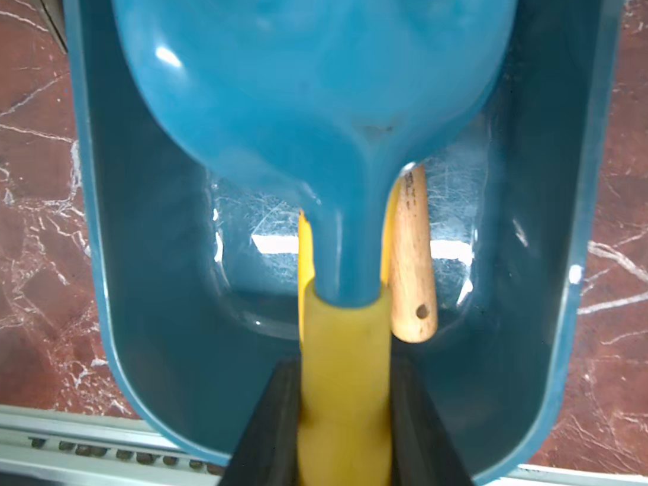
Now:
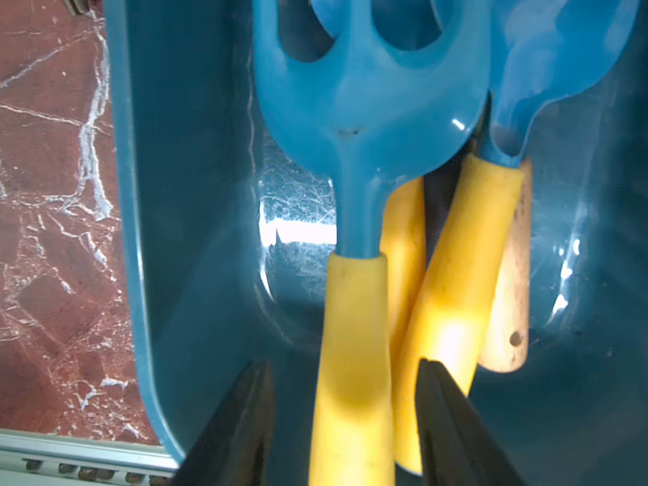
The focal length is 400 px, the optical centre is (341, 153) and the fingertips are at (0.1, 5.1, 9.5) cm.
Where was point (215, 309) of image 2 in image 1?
[175, 295]
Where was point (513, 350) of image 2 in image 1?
[420, 322]
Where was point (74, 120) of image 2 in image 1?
[67, 138]
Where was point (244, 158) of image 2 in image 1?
[198, 166]
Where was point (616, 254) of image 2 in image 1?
[504, 240]
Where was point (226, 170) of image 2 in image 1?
[182, 177]
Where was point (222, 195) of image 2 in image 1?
[179, 198]
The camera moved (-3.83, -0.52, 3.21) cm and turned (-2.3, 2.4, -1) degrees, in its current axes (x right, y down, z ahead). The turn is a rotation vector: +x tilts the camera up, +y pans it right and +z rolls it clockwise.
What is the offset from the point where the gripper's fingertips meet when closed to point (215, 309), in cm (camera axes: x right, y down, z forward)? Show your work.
Same point in image 1: (175, 295)
Lens distortion: small
With the camera's turn undone = (175, 295) rotated by (2.3, -2.4, 1) degrees = (155, 277)
Disparity in x = 155 - 215 = -60 px
Pixels from centre = 155 - 341 = -186 px
Depth = (focal length * move right - pixels from centre * move ahead) / disparity = (400 * (-3.83) - (-186) * 3.21) / (-60) = (-1532 - (-597.06)) / (-60) = -934.94 / (-60) = 15.6 cm
Right of the camera: about -4.9 cm
Down from the camera: about 5.7 cm
Offset = (right, down, depth) - fingertips = (-4.9, 5.7, 15.6) - (0.1, 5.1, 9.5) = (-5.0, 0.6, 6.1) cm
If I closed now, would that point be between the fingertips? no
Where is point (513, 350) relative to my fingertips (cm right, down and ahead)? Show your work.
Same point in image 1: (420, 322)
Lens distortion: small
With the camera's turn undone = (420, 322) rotated by (2.3, -2.4, 1) degrees = (399, 303)
Disparity in x = 399 - 513 = -114 px
Pixels from centre = 399 - 341 = 58 px
Depth = (focal length * move right - pixels from centre * move ahead) / disparity = (400 * (-3.83) - 58 * 3.21) / (-114) = (-1532 - 186.18) / (-114) = -1718.18 / (-114) = 15.1 cm
Right of the camera: about 6.5 cm
Down from the camera: about 7.0 cm
Offset = (right, down, depth) - fingertips = (6.5, 7.0, 15.1) - (0.1, 5.1, 9.5) = (6.4, 1.9, 5.6) cm
If I closed now, would that point be between the fingertips? no
